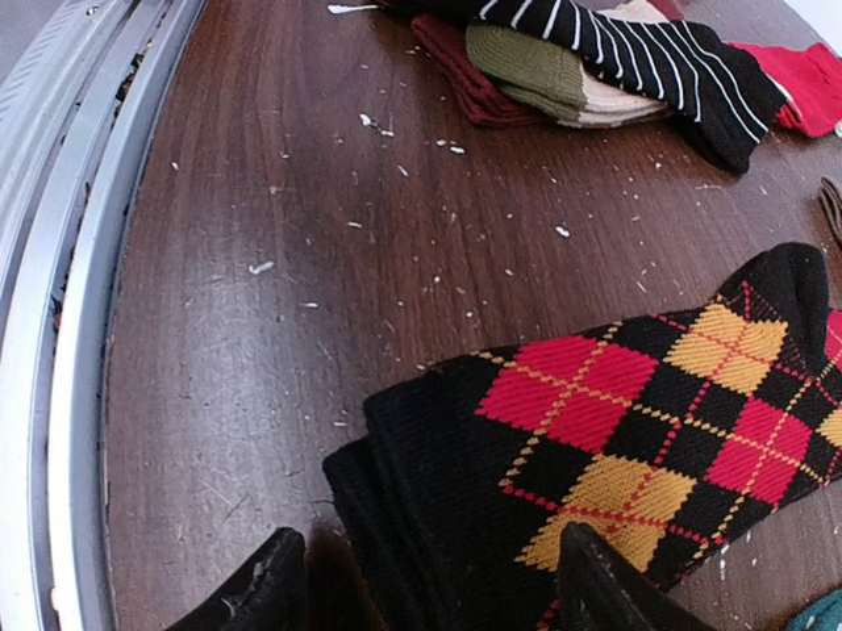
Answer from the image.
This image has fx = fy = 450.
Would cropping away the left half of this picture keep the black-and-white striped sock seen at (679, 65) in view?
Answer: yes
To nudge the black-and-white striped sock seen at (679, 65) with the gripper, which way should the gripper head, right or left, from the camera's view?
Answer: right
